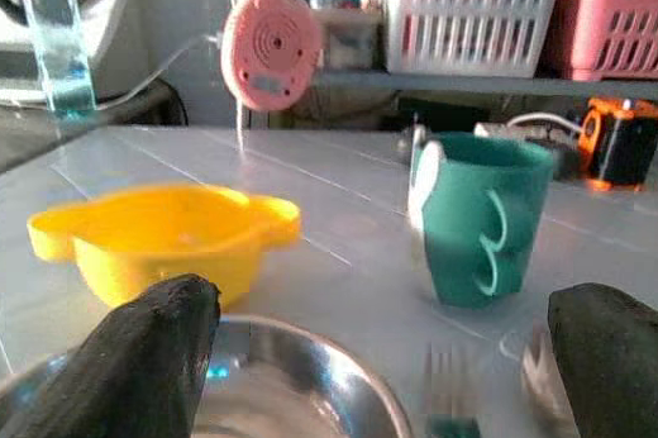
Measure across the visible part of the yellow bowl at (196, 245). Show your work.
Real span ≈ 13.4 cm
Edge pixels: (32, 245), (286, 245)
Apparent span = 286 − 32 = 254 px
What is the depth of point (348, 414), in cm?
21.1
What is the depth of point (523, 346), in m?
0.288
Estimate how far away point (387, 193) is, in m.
0.516
